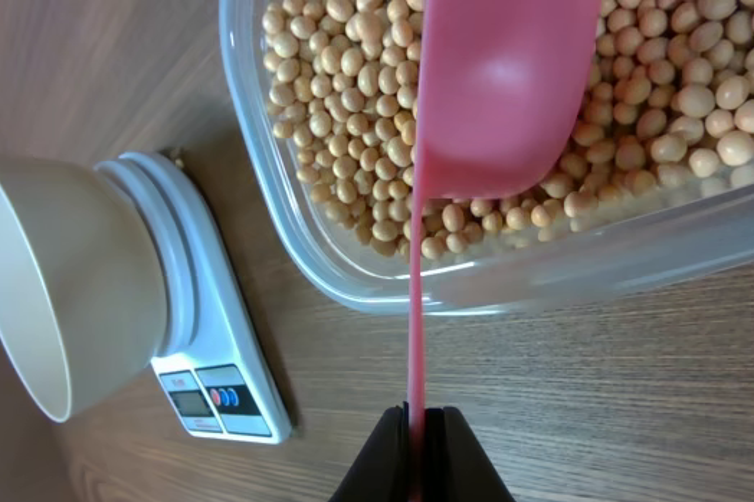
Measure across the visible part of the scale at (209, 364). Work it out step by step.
Real span ~ 21.4 cm
Opposite edges: (129, 152), (238, 440)
Apparent span = sqrt((238 - 129)**2 + (440 - 152)**2) = 308 px
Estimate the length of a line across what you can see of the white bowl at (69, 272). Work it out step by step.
Real span ~ 13.7 cm
Opposite edges: (26, 159), (113, 390)
Apparent span = sqrt((113 - 26)**2 + (390 - 159)**2) = 247 px
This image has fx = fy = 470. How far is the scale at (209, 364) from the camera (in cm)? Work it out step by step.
Depth = focal length * real span / apparent span = 470 * 21.4 / 308 = 32.7 cm
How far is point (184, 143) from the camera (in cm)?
31.2
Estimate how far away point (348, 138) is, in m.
0.129
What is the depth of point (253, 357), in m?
0.296
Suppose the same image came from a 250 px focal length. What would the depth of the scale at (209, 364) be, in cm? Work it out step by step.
Depth = focal length * real span / apparent span = 250 * 21.4 / 308 = 17.4 cm
